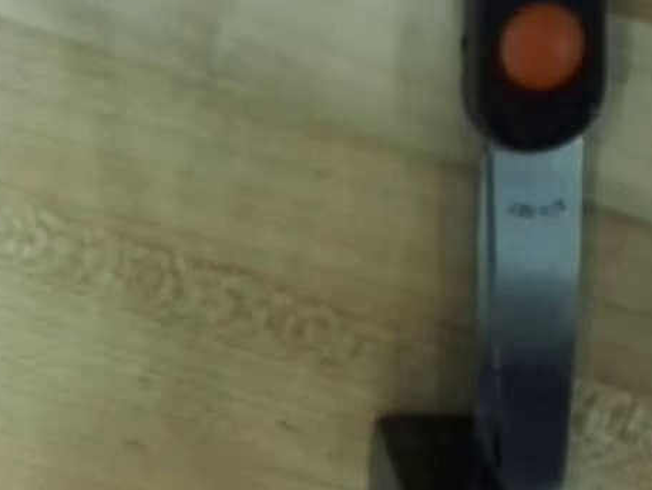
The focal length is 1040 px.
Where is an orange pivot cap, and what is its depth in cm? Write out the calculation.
Pixel: (541, 39)
Opposite edges: (543, 3), (543, 91)
Span in pixels = 91 - 3 = 88 px
Physical span ~ 1.2 cm
Distance = focal length * physical span / span in pixels = 1040 * 1.2 / 88 = 14.2 cm
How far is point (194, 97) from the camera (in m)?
0.162
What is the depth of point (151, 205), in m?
0.167
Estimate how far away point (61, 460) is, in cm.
17.9
